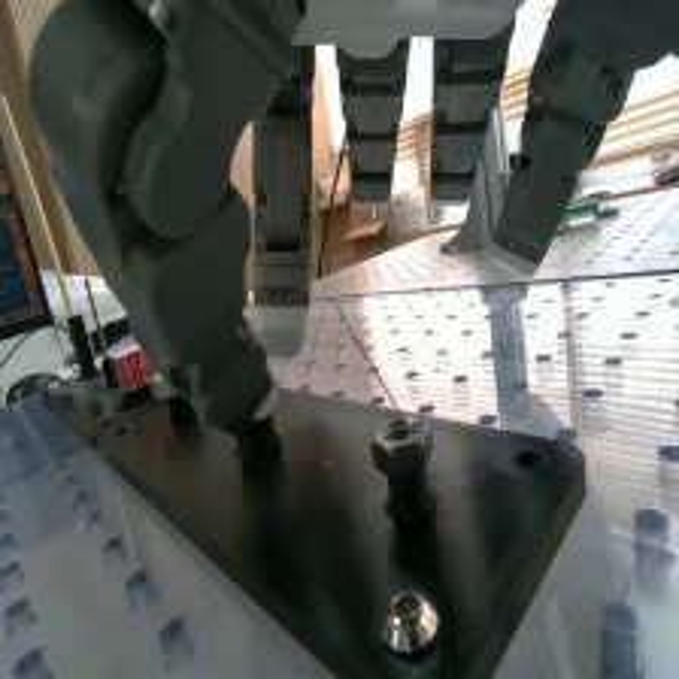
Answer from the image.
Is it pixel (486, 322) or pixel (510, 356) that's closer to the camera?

Pixel (510, 356).

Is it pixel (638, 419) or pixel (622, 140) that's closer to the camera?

Pixel (638, 419).

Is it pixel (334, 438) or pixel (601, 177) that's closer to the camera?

Pixel (334, 438).

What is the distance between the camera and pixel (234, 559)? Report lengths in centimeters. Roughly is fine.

10 cm.

